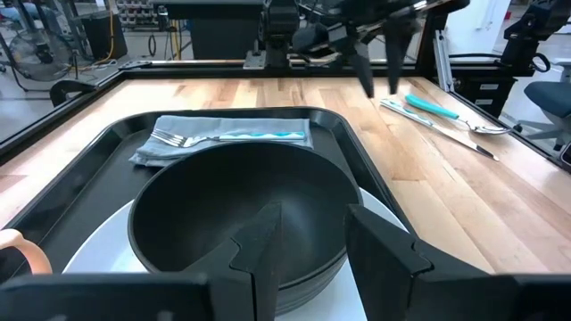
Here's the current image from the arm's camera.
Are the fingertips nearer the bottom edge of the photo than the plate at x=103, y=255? no
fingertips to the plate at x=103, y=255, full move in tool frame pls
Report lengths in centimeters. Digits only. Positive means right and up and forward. -15, -9, 9
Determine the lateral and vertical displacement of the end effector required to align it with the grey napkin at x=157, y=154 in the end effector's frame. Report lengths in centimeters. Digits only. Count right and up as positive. -18, -6
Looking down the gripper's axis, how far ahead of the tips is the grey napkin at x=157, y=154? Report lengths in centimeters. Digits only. 25
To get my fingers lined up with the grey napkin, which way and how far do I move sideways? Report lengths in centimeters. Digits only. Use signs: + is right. -18
